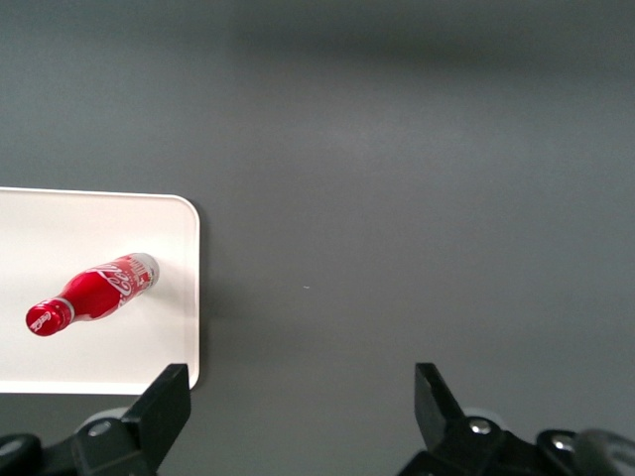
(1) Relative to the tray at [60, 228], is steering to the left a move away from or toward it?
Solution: Toward
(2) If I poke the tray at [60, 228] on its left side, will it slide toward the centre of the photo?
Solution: Yes
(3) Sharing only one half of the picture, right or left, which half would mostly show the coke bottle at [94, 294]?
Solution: Left
